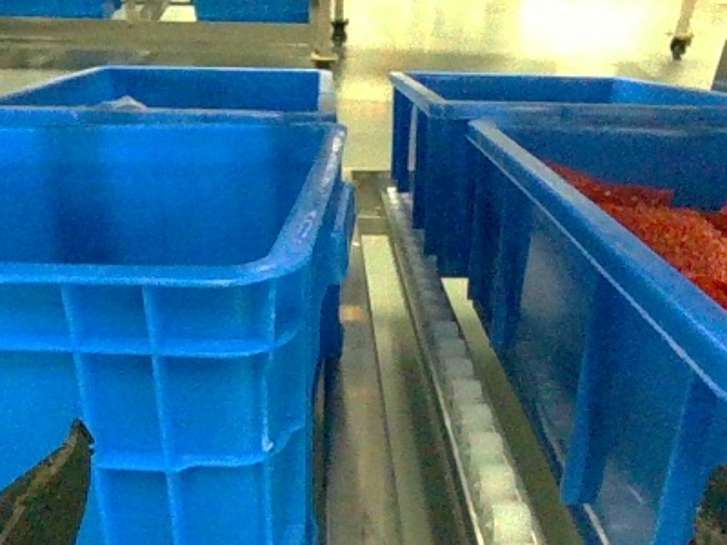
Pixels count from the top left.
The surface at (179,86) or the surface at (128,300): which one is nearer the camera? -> That's the surface at (128,300).
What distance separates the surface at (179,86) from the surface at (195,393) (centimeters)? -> About 90.2 centimeters.
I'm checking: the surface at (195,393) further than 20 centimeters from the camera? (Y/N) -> Y
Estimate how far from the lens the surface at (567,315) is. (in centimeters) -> Estimated at 41.7 centimeters.
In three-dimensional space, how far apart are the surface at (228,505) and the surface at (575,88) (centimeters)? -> Estimated: 92.0 centimeters.
